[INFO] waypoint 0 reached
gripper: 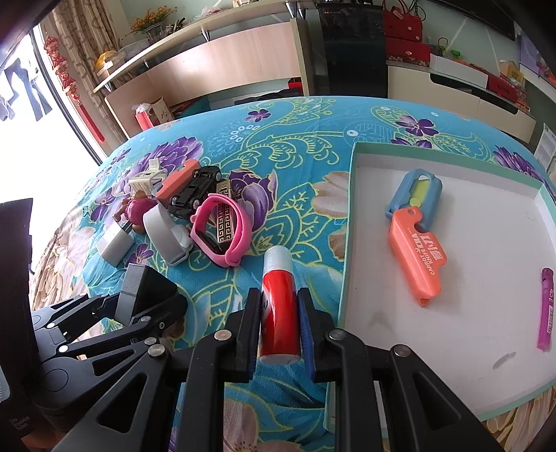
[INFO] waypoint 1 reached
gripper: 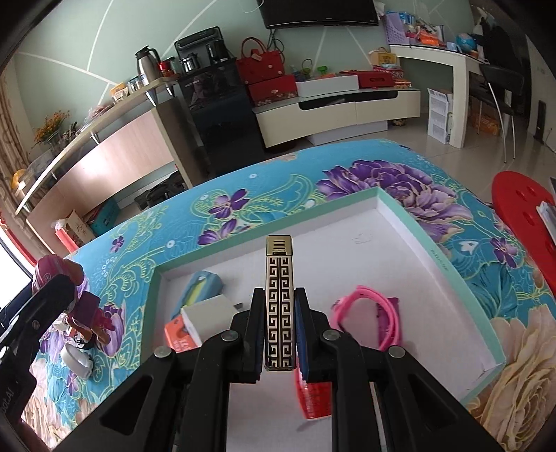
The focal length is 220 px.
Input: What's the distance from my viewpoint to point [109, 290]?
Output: approx. 26.1 centimetres
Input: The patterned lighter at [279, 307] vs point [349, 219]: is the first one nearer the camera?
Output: yes
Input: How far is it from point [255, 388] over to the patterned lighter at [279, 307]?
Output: approx. 9.6 centimetres
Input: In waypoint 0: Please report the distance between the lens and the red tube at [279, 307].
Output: approx. 10.3 centimetres
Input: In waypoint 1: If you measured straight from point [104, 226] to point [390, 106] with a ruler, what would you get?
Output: approx. 231.1 centimetres
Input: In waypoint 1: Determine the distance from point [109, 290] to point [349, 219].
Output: approx. 37.6 centimetres
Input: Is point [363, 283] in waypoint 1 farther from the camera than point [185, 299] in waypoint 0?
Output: yes
